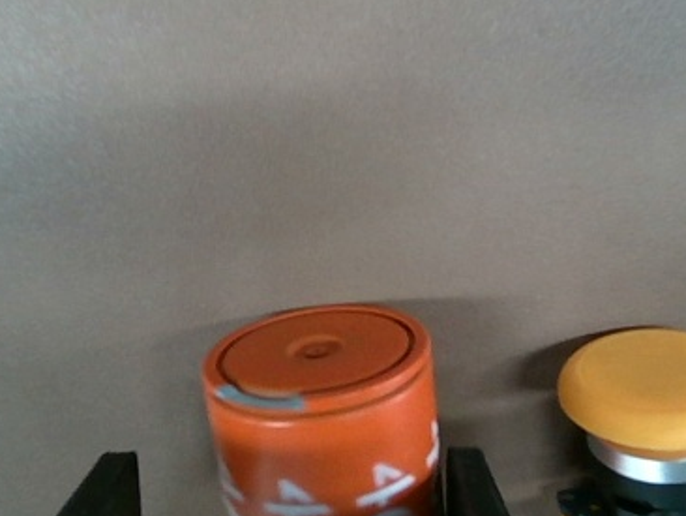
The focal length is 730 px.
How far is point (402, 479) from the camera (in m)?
0.133
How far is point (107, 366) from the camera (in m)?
0.170
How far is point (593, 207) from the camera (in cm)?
15.7
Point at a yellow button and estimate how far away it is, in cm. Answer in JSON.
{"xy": [660, 394], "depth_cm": 14.4}
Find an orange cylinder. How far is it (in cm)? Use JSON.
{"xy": [319, 394], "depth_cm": 12.8}
